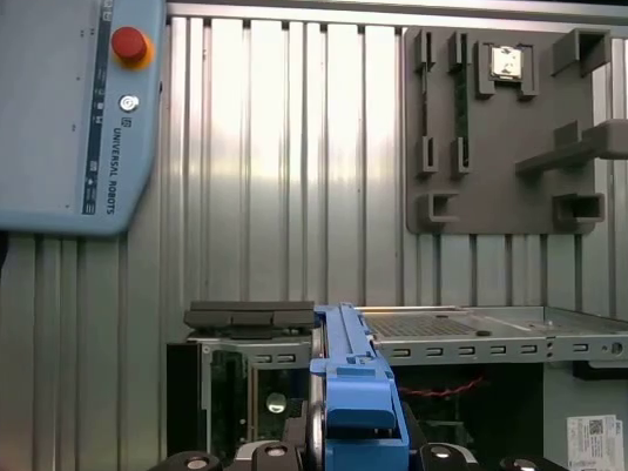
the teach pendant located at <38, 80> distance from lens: 0.432 metres
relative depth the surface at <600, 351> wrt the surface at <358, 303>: -0.164 metres
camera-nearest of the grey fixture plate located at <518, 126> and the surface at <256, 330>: the surface at <256, 330>
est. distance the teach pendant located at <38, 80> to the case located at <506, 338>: 0.459 metres
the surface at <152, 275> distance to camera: 0.462 metres
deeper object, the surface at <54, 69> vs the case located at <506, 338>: the surface at <54, 69>
